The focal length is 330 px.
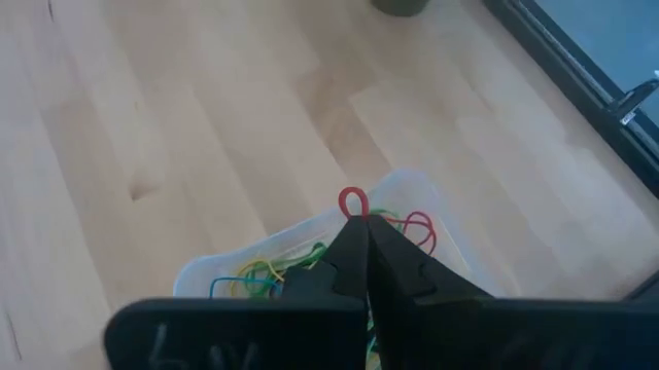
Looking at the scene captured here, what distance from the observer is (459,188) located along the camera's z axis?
34.4 centimetres

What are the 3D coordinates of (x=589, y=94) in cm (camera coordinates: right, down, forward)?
(30.1, -10.5, 38.5)

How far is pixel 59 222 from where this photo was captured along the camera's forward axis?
0.294 m

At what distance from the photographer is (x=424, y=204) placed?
335mm

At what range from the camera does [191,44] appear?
37.3 cm

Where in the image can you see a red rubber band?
(354, 200)

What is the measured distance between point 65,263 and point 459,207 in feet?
1.189

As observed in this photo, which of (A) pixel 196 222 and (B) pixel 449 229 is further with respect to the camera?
(B) pixel 449 229

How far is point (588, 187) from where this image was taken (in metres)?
0.360

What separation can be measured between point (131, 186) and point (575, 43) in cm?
54.3

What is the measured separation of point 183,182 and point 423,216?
9.14 inches

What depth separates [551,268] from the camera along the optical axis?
32.4cm

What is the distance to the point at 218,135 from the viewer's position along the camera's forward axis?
338mm

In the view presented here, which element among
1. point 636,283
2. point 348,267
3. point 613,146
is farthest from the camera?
point 613,146

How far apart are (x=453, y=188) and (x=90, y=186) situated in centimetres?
35.0

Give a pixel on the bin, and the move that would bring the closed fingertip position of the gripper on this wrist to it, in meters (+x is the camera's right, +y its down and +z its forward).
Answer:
[412,189], offset (0.073, -0.013, 0.230)

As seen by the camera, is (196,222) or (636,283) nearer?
(196,222)

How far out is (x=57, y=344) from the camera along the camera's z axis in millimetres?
262

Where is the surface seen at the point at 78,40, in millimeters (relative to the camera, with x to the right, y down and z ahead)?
(-272, -156, 360)
